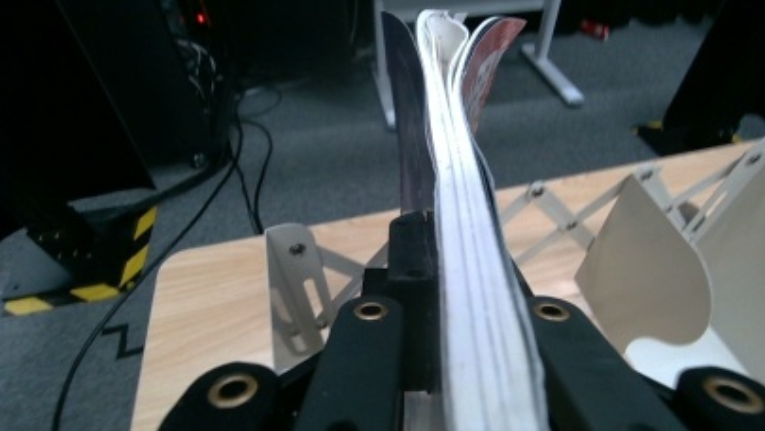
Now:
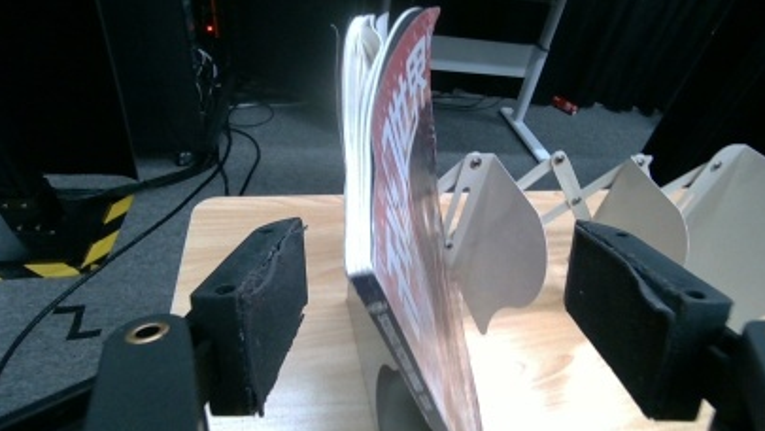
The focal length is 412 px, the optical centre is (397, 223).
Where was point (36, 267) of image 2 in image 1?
[80, 292]
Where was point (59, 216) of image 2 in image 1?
[92, 239]
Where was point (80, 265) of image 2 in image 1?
[118, 284]
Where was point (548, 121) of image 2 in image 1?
[577, 53]
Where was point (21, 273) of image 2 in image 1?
[68, 299]
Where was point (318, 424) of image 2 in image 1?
out of view
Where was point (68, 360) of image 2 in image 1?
[121, 378]
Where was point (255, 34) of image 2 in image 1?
[248, 16]
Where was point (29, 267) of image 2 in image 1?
[74, 293]
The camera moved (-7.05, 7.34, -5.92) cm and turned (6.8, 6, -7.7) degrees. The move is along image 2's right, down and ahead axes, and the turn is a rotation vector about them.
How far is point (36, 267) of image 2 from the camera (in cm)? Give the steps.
Match in image 1: (80, 292)
Lens distortion: small
With the camera's turn undone = (80, 292) rotated by (-6.8, -6, 7.7) degrees = (-14, 301)
Shift in x = -14 - 36 = -50 px
Pixels from centre = -14 - 397 = -411 px
Depth = (focal length * move right - pixels from centre * move ahead) / shift = (412 * (-7.05) - (-411) * (-5.92)) / (-50) = (-2904.6 - 2433.12) / (-50) = -5337.72 / (-50) = 106.8 cm
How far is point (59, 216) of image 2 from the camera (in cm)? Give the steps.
Match in image 1: (92, 239)
Lens distortion: small
With the camera's turn undone = (92, 239) rotated by (-6.8, -6, 7.7) degrees = (14, 244)
Shift in x = 14 - 59 = -45 px
Pixels from centre = 14 - 397 = -383 px
Depth = (focal length * move right - pixels from centre * move ahead) / shift = (412 * (-7.05) - (-383) * (-5.92)) / (-45) = (-2904.6 - 2267.36) / (-45) = -5171.96 / (-45) = 114.9 cm
